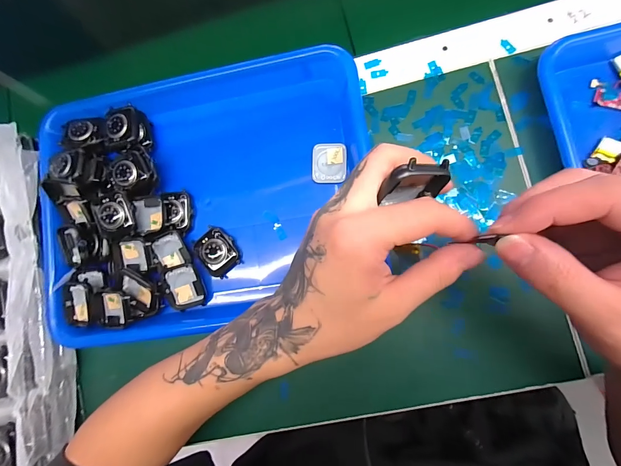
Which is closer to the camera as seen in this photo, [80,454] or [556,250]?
[556,250]

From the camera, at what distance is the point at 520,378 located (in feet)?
0.857

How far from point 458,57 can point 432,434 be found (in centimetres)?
38.8

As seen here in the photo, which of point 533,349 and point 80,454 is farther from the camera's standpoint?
point 533,349

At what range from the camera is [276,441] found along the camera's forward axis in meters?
0.369

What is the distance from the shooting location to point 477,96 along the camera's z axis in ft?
0.940

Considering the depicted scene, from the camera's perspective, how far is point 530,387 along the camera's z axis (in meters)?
0.258

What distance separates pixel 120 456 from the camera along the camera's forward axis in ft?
0.680

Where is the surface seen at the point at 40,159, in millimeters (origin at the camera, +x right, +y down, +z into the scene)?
(-278, -76, 307)

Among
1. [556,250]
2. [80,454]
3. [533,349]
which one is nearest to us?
[556,250]

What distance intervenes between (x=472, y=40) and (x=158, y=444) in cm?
43.7

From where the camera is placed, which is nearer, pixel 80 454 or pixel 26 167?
pixel 80 454

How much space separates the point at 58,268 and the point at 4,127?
0.471ft

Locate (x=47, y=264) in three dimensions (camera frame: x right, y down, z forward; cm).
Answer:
(-26.3, 3.2, 29.7)

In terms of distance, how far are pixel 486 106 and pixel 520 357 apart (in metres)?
0.233

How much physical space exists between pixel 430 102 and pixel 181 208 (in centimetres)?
26.9

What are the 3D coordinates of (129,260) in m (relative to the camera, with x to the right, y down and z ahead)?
(-0.186, 0.028, 0.306)

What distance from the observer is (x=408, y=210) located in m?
0.145

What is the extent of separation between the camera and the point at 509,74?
28.7 cm

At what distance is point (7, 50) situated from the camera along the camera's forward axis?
2.565ft

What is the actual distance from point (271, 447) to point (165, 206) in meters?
0.312

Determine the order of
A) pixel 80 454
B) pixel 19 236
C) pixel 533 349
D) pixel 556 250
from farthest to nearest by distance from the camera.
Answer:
pixel 19 236 > pixel 533 349 > pixel 80 454 > pixel 556 250

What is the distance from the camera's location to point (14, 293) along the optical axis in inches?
10.67
